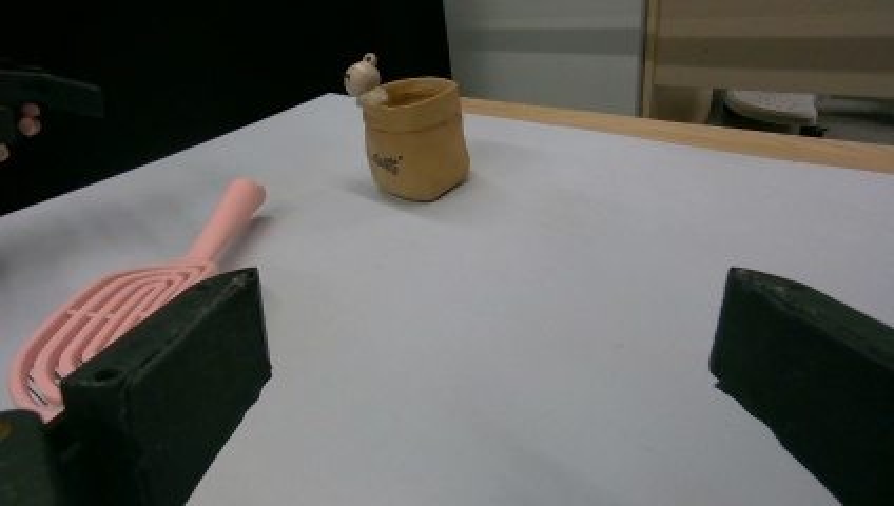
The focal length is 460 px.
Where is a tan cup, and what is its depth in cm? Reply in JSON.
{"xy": [418, 152], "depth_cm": 33.2}
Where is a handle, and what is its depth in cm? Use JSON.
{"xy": [243, 197], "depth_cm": 35.3}
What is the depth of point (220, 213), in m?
0.337
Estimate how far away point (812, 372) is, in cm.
6.3
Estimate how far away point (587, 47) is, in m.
1.401
